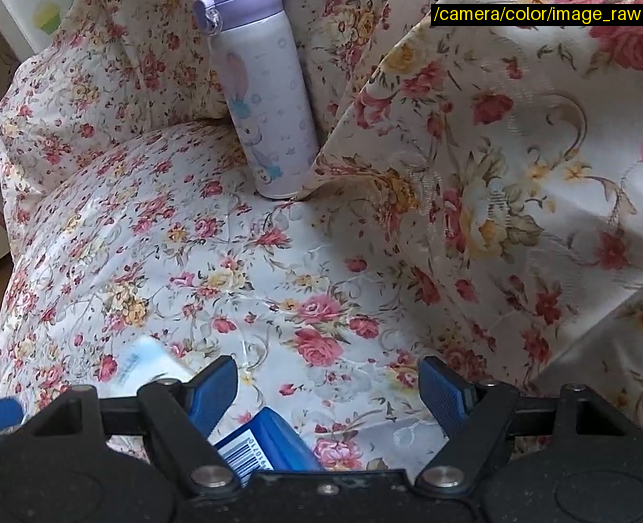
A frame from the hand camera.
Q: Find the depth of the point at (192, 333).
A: 278 mm
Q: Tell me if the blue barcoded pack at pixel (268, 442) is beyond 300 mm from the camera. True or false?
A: false
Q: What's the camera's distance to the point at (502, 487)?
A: 49 mm
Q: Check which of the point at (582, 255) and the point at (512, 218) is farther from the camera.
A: the point at (512, 218)
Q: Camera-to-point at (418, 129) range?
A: 173 mm
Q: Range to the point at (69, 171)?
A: 589 mm
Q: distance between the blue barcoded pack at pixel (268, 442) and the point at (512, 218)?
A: 130 mm
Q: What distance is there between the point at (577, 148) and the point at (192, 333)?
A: 264 mm
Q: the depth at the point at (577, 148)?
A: 99 mm
